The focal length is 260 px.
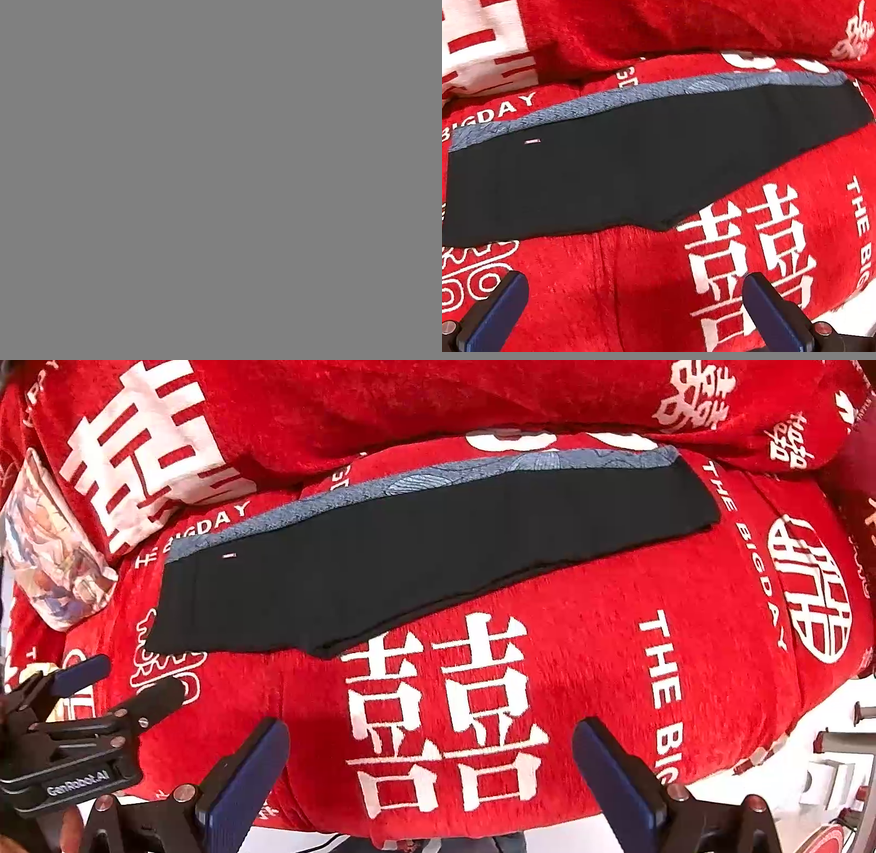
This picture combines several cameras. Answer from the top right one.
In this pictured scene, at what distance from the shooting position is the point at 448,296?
24.3 centimetres

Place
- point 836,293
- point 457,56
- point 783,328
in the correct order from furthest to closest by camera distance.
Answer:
point 836,293 > point 457,56 > point 783,328

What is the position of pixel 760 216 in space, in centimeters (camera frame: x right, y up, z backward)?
(14.7, -5.6, -34.7)

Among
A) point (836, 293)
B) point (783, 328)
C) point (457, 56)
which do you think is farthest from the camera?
point (836, 293)

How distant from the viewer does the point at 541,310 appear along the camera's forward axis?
275 mm

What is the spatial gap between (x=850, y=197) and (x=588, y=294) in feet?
1.57

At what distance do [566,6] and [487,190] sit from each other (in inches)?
11.20

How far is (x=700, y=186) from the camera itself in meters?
0.34

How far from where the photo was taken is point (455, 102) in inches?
13.86

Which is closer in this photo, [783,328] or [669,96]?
[783,328]

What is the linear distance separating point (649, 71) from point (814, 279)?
0.45 metres

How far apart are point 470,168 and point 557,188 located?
0.453ft

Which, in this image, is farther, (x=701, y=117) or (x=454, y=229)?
(x=701, y=117)

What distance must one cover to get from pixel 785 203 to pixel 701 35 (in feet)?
1.02

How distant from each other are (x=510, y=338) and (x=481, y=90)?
0.40 meters

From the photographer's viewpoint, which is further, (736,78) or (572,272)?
(736,78)

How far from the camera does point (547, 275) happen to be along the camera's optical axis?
293 mm

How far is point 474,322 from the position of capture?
0.196 feet

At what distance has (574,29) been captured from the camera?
1.087 ft

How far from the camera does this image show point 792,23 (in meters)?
0.39

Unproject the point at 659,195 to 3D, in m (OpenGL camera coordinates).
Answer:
(0.000, -0.026, -0.332)

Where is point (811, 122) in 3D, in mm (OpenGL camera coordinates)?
(287, 105, -413)

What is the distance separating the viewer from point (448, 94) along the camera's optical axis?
1.018 feet
